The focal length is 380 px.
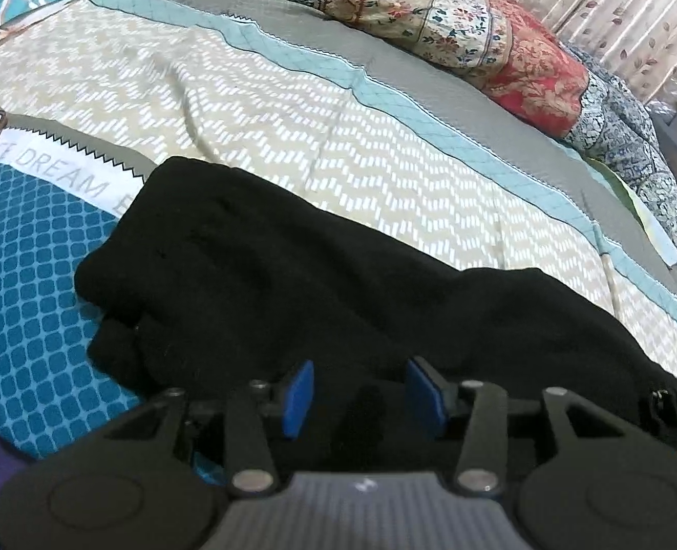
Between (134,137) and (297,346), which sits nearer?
(297,346)

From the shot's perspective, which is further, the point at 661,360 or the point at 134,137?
the point at 661,360

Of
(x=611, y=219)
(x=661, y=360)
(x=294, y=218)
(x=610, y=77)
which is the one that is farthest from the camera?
(x=610, y=77)

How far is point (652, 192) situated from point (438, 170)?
71.4cm

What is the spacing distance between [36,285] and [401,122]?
0.420 meters

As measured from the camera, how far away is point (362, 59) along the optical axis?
19.74 inches

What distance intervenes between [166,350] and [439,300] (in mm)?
182

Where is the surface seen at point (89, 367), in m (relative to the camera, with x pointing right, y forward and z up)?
(-0.122, 0.153, -0.044)

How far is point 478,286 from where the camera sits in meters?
0.282

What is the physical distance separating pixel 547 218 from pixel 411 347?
1.157 ft

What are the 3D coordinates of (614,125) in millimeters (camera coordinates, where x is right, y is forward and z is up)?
(630, 660, 350)

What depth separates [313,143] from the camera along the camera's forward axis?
0.330 metres

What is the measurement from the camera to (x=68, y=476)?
5.2cm

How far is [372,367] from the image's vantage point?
18.8 cm

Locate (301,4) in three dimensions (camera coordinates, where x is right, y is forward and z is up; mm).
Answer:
(-72, 540, 467)

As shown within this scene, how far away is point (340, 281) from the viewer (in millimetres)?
231

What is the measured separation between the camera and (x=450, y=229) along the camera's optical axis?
1.169 feet

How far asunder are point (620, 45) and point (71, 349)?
1672 mm

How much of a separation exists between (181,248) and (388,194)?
20.8cm

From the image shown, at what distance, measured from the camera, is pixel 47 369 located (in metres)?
0.142

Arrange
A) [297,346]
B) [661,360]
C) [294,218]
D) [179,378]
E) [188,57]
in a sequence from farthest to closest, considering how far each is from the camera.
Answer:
[661,360] > [188,57] > [294,218] > [297,346] > [179,378]

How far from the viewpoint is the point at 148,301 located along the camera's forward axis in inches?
6.40

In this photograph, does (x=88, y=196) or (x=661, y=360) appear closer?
(x=88, y=196)
